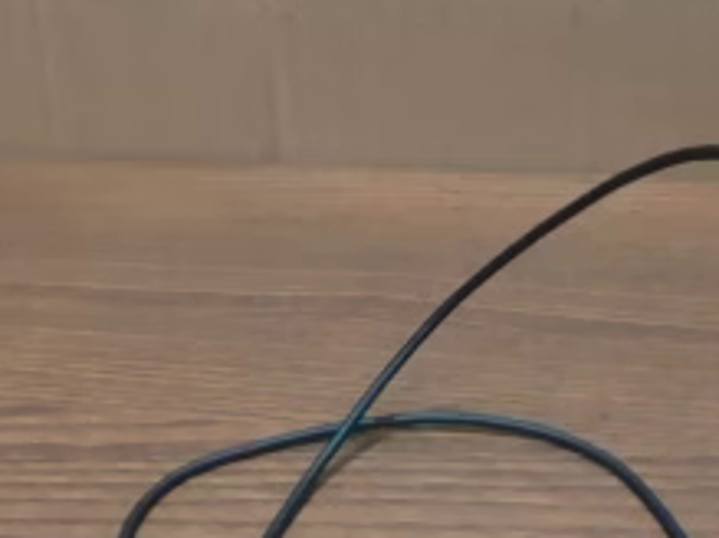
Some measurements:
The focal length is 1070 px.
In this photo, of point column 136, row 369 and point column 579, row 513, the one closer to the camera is point column 579, row 513.
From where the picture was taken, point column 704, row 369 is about 445mm away.
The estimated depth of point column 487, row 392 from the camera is 438mm.
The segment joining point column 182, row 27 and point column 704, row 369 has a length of 360mm.
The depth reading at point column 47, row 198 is 622mm.
